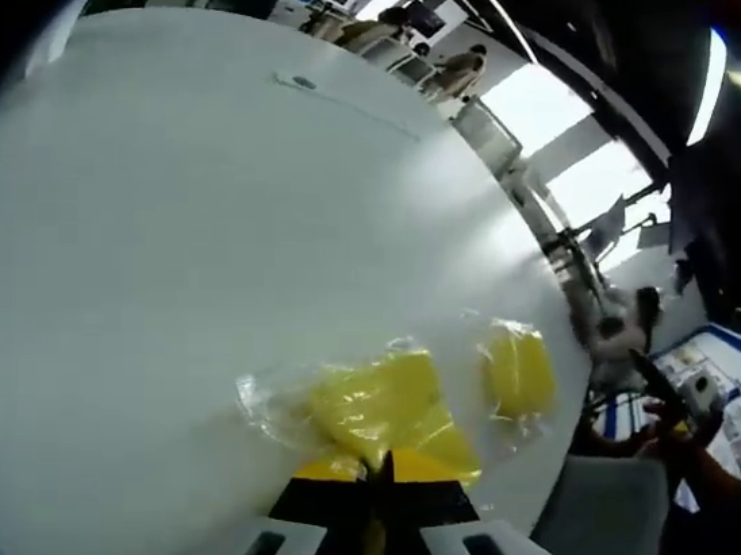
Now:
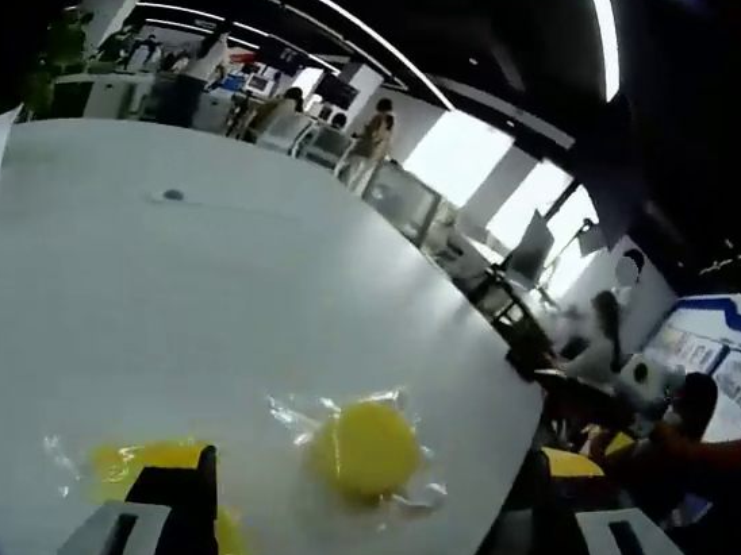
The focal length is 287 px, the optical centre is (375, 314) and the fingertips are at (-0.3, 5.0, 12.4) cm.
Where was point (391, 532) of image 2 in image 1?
[518, 454]
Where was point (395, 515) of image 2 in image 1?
[519, 439]
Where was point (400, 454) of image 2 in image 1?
[543, 382]
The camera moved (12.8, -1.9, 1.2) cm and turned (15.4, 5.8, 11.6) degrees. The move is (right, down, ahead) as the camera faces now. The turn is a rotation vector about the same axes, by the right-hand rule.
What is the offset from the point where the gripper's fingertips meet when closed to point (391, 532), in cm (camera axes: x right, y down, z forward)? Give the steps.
In image 1: (518, 454)
Lens distortion: too large to triangulate
Estimated depth ≈ 18.5 cm
Right of the camera ≈ 1.3 cm
Down from the camera ≈ 18.0 cm
Offset = (right, down, depth) - fingertips = (1.3, 18.0, 18.5) - (-0.3, 5.0, 12.4) = (1.6, 13.0, 6.1) cm
Between the fingers? no
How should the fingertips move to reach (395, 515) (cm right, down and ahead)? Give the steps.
In image 1: (519, 439)
Lens distortion: too large to triangulate
Estimated depth ≈ 20.1 cm
Right of the camera ≈ 1.7 cm
Down from the camera ≈ 17.2 cm
Offset = (right, down, depth) - fingertips = (1.7, 17.2, 20.1) - (-0.3, 5.0, 12.4) = (2.0, 12.2, 7.7) cm
Between the fingers? no
